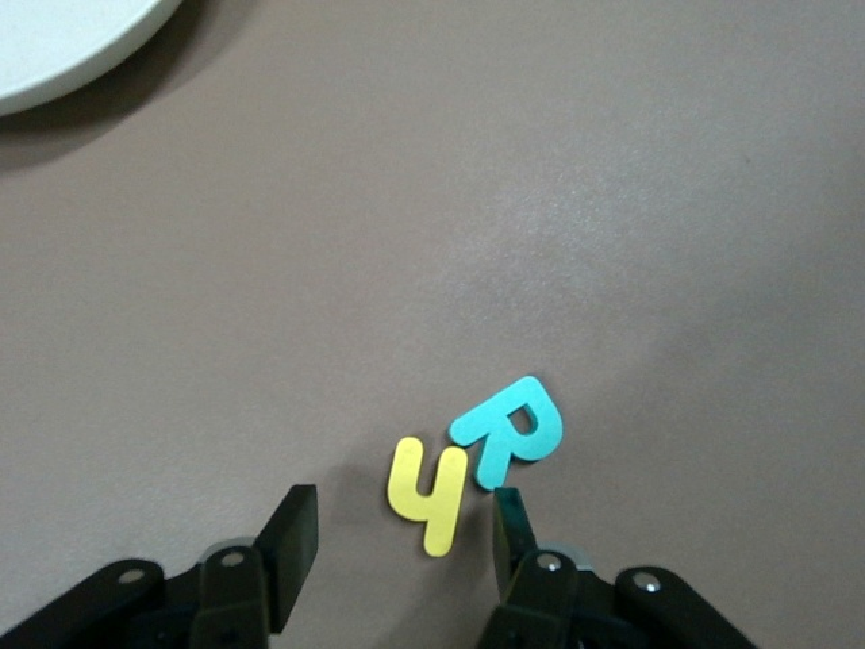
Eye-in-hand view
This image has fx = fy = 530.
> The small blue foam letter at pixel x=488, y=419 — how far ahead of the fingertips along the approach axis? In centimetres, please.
0.7
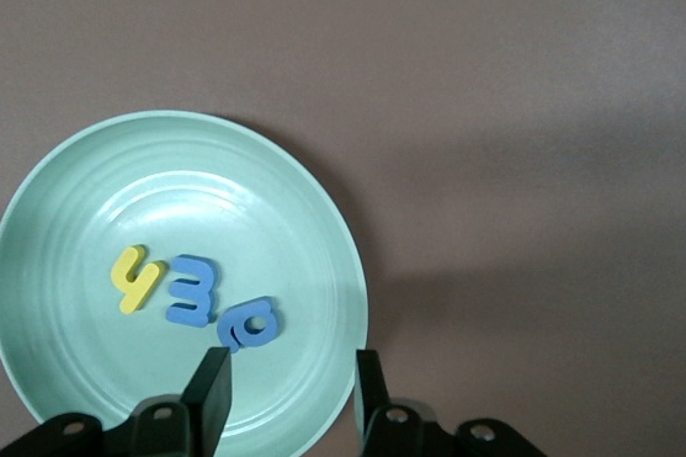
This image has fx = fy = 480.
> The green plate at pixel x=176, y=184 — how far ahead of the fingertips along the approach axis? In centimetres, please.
10.0
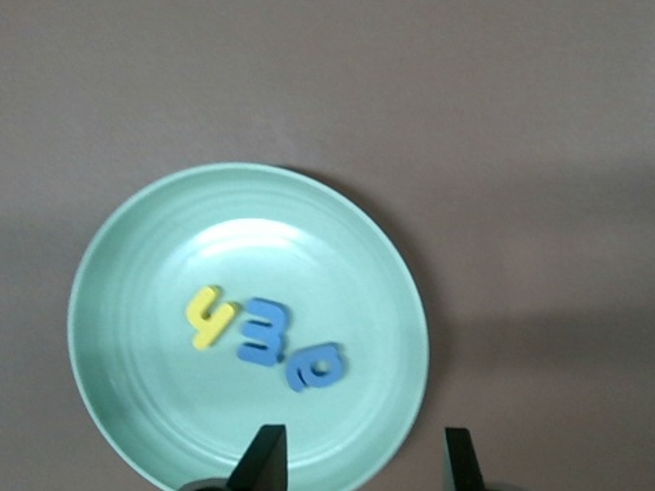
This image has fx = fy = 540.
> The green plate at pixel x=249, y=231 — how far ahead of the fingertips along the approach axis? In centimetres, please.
14.6
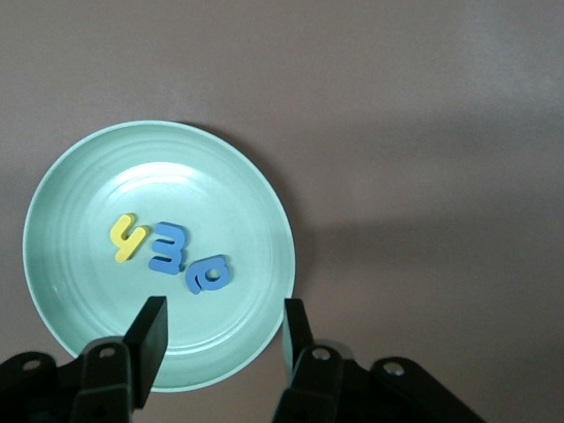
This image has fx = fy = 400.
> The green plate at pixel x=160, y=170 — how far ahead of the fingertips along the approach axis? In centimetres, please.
14.0
